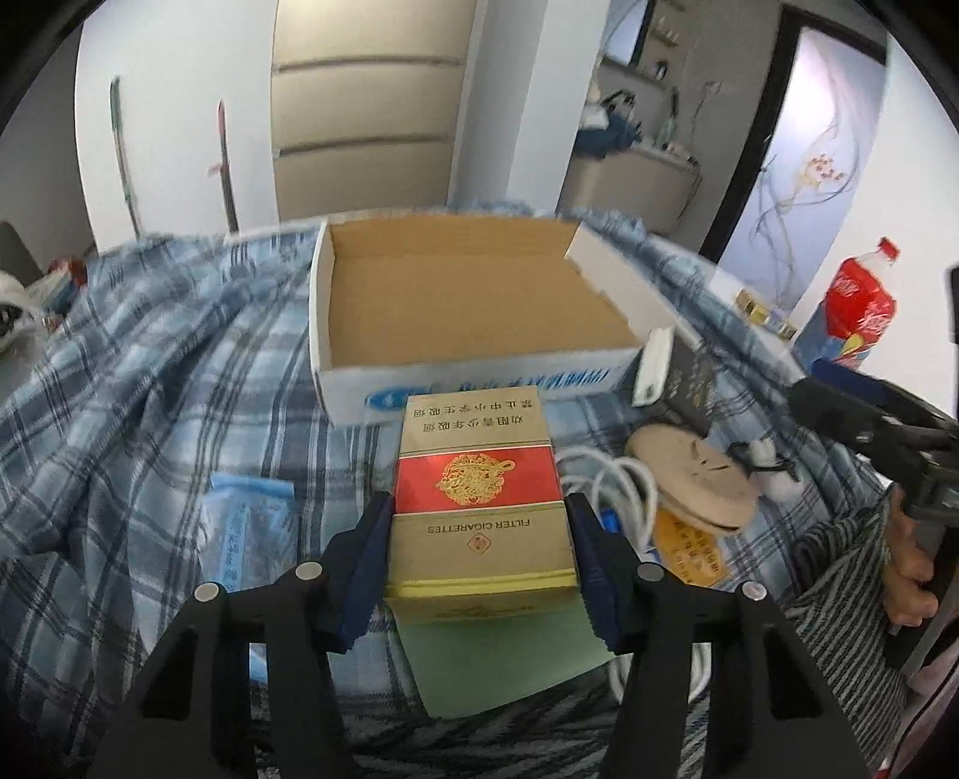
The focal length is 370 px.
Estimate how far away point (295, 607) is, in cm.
6.2
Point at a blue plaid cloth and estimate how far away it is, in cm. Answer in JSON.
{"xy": [174, 374], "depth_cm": 17.0}
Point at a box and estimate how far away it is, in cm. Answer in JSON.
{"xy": [480, 542], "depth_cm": 10.5}
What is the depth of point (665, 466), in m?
0.15
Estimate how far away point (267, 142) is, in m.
0.95
